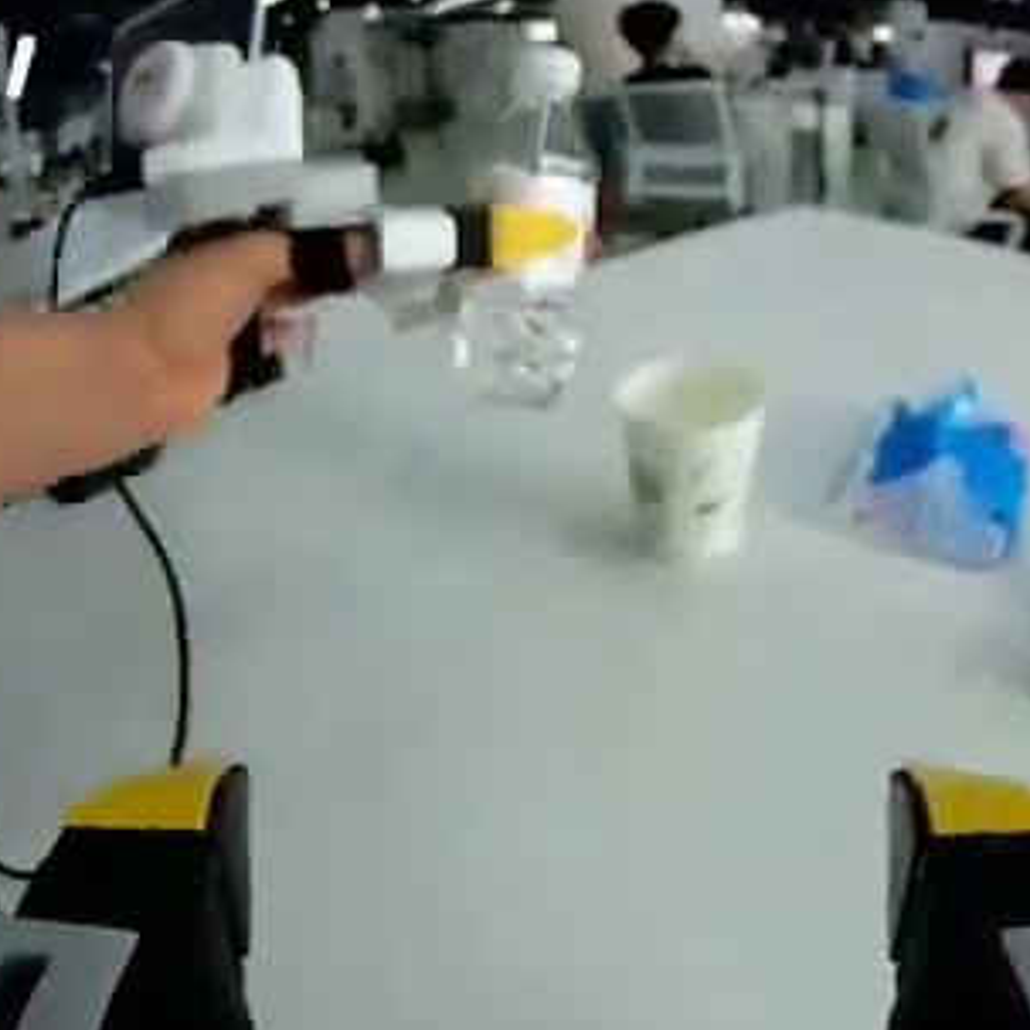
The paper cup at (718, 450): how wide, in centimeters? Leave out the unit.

5.5

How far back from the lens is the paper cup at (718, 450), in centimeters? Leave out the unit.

30.8

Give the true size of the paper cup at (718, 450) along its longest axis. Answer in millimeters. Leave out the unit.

98

